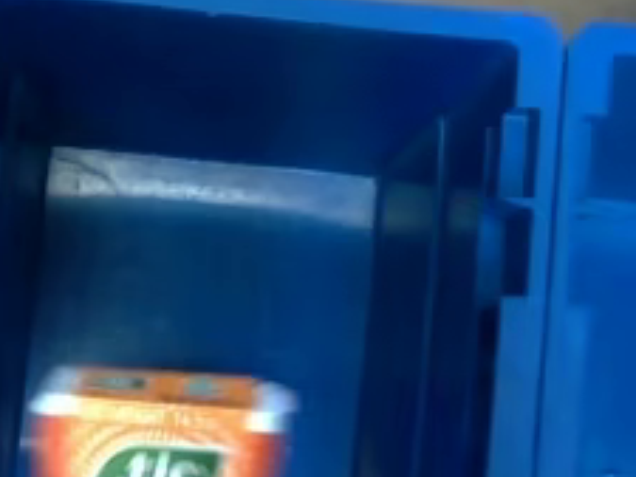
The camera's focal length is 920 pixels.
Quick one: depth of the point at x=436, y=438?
around 16.5 cm
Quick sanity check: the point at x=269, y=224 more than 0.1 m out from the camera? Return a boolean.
true
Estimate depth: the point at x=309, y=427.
around 22.1 cm
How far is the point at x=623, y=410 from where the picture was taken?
around 23.5 cm
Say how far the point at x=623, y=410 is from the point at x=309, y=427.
around 7.6 cm
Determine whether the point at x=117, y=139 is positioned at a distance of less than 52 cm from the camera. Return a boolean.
true
